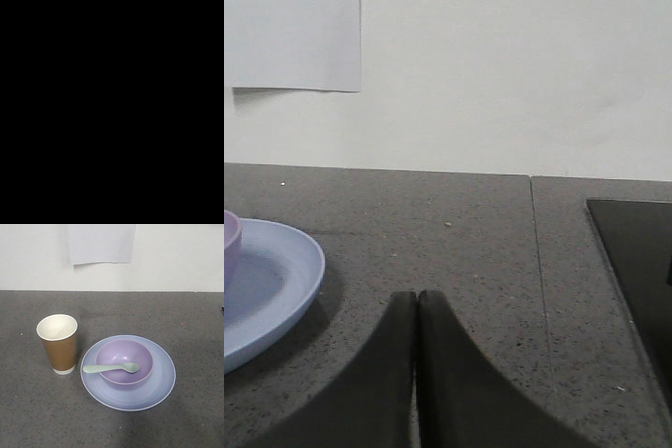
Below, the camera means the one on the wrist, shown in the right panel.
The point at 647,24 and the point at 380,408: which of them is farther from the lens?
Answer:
the point at 647,24
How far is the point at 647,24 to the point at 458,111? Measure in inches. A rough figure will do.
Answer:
10 in
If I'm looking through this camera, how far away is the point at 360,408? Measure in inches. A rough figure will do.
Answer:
3 in
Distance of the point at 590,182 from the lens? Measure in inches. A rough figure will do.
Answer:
24 in
